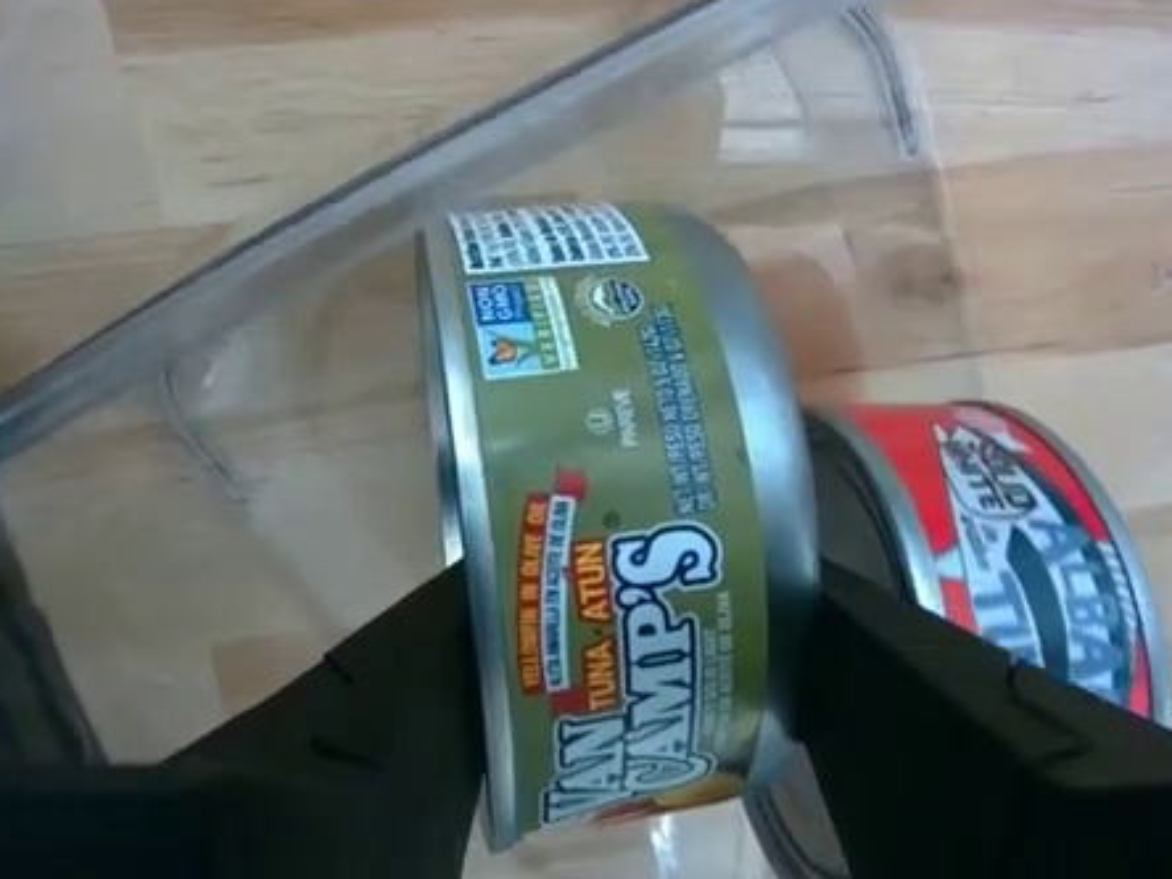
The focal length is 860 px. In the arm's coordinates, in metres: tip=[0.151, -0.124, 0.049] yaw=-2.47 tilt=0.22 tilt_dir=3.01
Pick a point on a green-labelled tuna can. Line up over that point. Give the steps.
Green-labelled tuna can: pixel (613, 452)
Spot straight below the gripper: (646, 582)
Gap right in the image ≈ -0.008 m
Gap up in the image ≈ 0.028 m
Image right, in the arm's axes = (cos(yaw), sin(yaw)) = (cos(-2.47), sin(-2.47)) = (-0.783, -0.622)
Image up, in the arm's axes = (-sin(yaw), cos(yaw)) = (0.622, -0.783)
Move = gap right · image right + gap up · image up = -0.008 · (-0.783, -0.622) + 0.028 · (0.622, -0.783) = (0.024, -0.017) m
Goal = tip + move = (0.151, -0.124) + (0.024, -0.017) = (0.175, -0.141) m
Length of the move = √(0.024² + (-0.017)²) = 0.029 m
Lined up before moving (within 0.02 m)? 0.029 ≥ 0.02, so no
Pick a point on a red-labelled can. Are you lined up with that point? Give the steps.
Red-labelled can: pixel (1009, 545)
Spot straight below the gripper: (646, 582)
Gap right in the image ≈ 0.044 m
Gap up in the image ≈ 0.006 m
Image right, in the arm's axes = (cos(yaw), sin(yaw)) = (cos(-2.47), sin(-2.47)) = (-0.783, -0.622)
Image up, in the arm's axes = (-sin(yaw), cos(yaw)) = (0.622, -0.783)
Move = gap right · image right + gap up · image up = 0.044 · (-0.783, -0.622) + 0.006 · (0.622, -0.783) = (-0.031, -0.032) m
Goal = tip + move = (0.151, -0.124) + (-0.031, -0.032) = (0.120, -0.156) m
Length of the move = √((-0.031)² + (-0.032)²) = 0.045 m
Lined up (within 0.02 m)? 0.045 ≥ 0.02, so no
